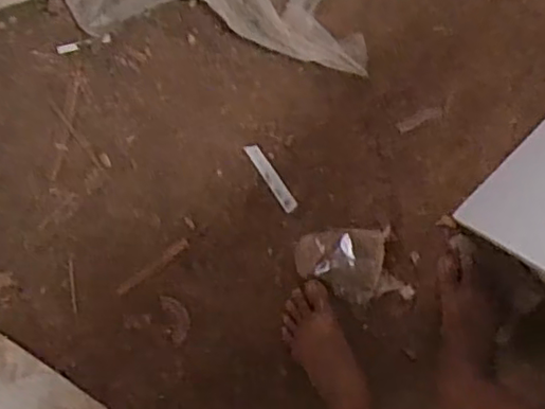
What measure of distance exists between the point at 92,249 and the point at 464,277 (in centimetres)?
62.4

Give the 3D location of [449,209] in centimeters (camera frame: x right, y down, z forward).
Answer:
(28.4, 0.7, 107.8)

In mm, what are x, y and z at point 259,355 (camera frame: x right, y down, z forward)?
(-21, 250, 1124)

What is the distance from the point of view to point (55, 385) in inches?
46.04

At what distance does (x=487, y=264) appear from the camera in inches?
42.55

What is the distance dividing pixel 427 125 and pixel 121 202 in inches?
20.86

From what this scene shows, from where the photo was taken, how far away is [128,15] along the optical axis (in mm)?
1116

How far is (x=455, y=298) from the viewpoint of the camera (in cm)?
107.5

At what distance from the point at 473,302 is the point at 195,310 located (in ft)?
1.51

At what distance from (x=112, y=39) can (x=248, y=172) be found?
32.1 cm

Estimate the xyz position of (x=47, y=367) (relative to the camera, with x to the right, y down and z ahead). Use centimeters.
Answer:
(-39.3, 28.2, 118.0)

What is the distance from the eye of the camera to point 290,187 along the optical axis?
1114mm

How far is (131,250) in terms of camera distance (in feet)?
3.78

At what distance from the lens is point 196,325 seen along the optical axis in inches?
45.26

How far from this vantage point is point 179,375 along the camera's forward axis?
115.0cm

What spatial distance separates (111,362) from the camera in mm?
1159

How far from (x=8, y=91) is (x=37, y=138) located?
3.73 inches

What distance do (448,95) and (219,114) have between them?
1.246ft
